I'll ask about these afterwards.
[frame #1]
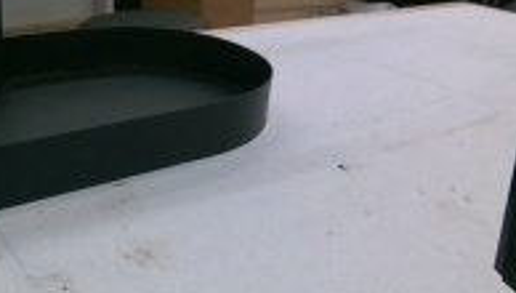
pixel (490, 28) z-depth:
65.0 centimeters
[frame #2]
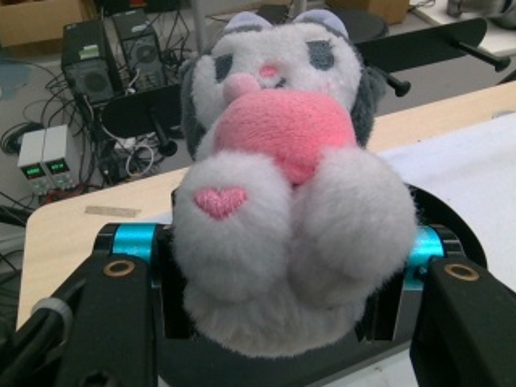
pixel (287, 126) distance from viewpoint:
6.2 centimeters
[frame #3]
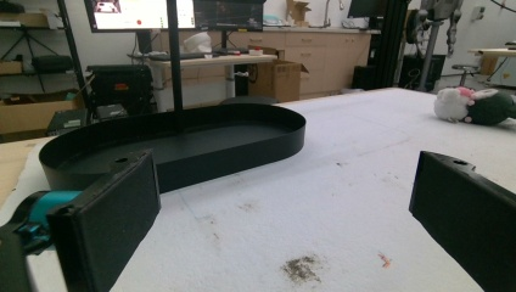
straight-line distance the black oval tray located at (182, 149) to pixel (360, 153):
21.8 centimeters
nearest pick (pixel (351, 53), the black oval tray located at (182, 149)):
the black oval tray located at (182, 149)
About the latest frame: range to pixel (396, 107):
53.0 centimeters
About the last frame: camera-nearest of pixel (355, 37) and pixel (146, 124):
pixel (146, 124)
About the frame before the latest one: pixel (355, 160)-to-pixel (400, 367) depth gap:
21.1 centimeters
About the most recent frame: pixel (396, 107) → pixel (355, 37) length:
306.0 centimeters
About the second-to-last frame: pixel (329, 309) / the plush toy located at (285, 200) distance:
2.3 centimeters
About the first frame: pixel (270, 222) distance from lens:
25.1 centimeters
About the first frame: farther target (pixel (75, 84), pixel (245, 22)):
pixel (245, 22)
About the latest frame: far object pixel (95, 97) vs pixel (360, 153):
pixel (95, 97)
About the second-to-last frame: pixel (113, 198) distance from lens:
41.6 centimeters
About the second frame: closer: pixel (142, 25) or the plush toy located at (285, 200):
the plush toy located at (285, 200)
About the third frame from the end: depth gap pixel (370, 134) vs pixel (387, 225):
8.9 centimeters
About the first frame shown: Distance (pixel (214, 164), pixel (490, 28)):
46.3 centimeters
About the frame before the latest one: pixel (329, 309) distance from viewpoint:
6.6 centimeters
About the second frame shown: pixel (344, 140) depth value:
6.5 centimeters
